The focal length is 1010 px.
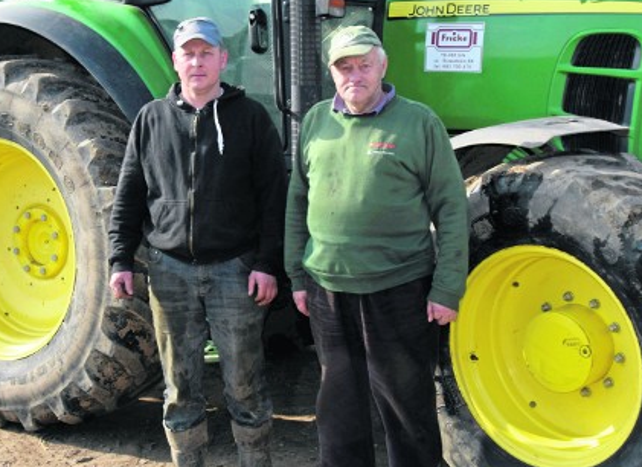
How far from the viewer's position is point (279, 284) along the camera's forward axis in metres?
3.94

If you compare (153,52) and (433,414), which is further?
(153,52)

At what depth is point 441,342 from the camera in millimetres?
3577

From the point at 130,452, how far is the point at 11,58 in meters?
1.83

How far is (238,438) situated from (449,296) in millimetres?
1041

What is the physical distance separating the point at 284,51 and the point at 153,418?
1.79 metres

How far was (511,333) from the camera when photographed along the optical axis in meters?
3.57

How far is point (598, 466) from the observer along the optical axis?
3.21 meters

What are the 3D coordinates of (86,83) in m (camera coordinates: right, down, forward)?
(-1.01, -0.65, 4.37)

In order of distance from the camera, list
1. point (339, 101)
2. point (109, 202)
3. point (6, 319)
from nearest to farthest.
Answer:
point (339, 101)
point (109, 202)
point (6, 319)

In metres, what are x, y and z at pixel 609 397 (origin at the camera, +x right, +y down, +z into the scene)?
(0.97, 0.55, 3.34)

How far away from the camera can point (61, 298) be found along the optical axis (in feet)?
15.1

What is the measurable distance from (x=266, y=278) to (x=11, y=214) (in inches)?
67.9

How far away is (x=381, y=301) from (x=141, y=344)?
120 cm

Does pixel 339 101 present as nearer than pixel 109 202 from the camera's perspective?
Yes

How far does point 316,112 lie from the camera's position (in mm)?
3436

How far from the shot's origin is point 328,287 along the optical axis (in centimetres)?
338

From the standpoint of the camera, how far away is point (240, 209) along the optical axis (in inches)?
141

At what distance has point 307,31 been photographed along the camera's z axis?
3.80m

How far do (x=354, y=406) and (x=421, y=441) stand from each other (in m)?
0.27

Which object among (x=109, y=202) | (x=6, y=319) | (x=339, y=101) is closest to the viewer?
(x=339, y=101)

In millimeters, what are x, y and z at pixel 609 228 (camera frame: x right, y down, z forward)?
(899, -16, 3094)
